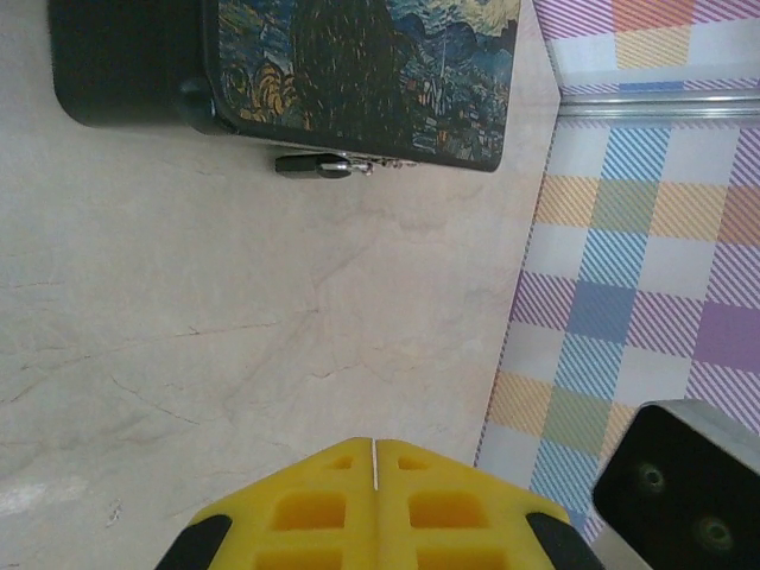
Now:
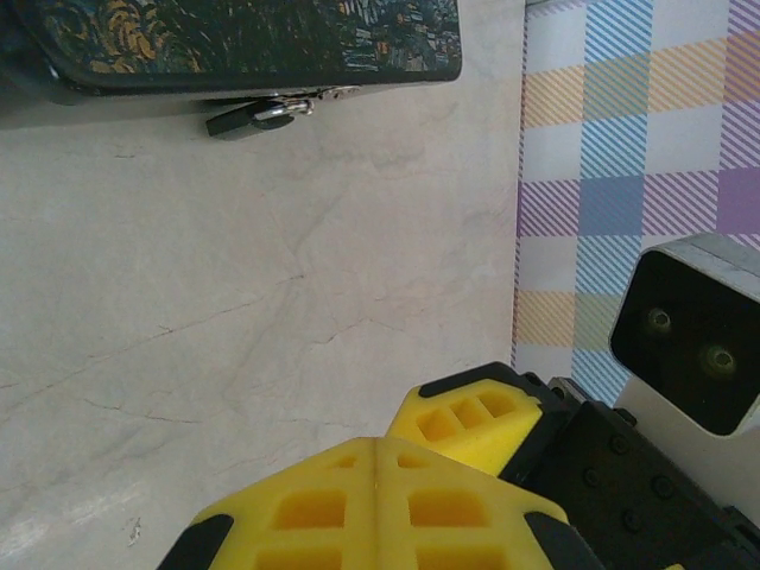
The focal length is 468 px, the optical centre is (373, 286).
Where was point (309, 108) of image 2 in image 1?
[369, 170]
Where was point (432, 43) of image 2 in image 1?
[481, 138]
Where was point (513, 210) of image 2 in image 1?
[510, 295]
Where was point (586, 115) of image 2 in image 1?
[593, 223]
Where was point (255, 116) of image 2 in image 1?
[321, 166]
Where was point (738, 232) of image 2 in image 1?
[713, 362]
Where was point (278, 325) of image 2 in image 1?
[286, 351]
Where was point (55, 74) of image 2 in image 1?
[213, 113]
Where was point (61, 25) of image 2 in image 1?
[230, 80]
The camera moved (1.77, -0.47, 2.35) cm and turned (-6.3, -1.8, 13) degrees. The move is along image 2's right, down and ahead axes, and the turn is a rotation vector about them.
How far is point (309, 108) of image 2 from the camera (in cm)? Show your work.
Match in image 1: (369, 170)
Lens distortion: small
Without the rotation = (369, 170) rotated by (6.3, 1.8, -13) degrees = (351, 117)
Parallax in x = 351 - 309 = 42 px
Pixels from centre = 351 - 373 = -22 px
Depth = (focal length * move right - pixels from centre * move ahead) / parallax = (468 * 1.77 - (-22) * 2.35) / 42 = (828.36 - (-51.7)) / 42 = 880.06 / 42 = 21.0 cm
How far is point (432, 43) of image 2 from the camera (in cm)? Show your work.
Match in image 1: (481, 138)
Lens distortion: small
Without the rotation = (481, 138) rotated by (6.3, 1.8, -13) degrees = (458, 55)
Parallax in x = 458 - 432 = 26 px
Pixels from centre = 458 - 373 = 85 px
Depth = (focal length * move right - pixels from centre * move ahead) / parallax = (468 * 1.77 - 85 * 2.35) / 26 = (828.36 - 199.75) / 26 = 628.61 / 26 = 24.2 cm
